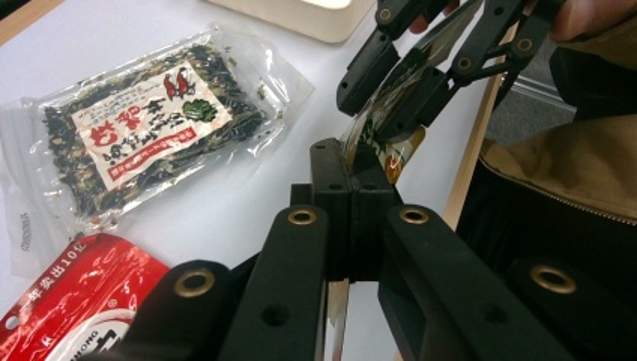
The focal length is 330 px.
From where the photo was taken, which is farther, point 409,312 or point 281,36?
point 281,36

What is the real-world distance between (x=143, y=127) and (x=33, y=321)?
0.164 meters

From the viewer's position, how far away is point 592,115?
31.9 centimetres

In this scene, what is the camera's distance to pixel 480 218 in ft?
1.052

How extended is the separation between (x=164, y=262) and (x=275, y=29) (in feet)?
0.913

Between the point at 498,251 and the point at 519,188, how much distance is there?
0.064m

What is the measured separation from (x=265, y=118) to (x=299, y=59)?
0.098 metres

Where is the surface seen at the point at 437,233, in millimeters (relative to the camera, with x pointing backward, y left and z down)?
(-71, -26, 12)

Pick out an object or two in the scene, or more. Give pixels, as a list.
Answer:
- packet [398, 151]

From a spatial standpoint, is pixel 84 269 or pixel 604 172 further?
pixel 604 172

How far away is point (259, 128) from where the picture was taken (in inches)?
11.51

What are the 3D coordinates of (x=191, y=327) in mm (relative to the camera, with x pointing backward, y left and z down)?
(-51, 20, 23)

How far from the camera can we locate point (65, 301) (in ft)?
0.739

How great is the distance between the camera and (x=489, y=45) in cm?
13.3

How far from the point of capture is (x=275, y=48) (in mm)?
338

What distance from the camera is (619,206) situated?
0.821 ft

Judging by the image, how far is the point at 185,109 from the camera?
300 mm

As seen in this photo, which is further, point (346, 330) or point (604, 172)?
point (604, 172)
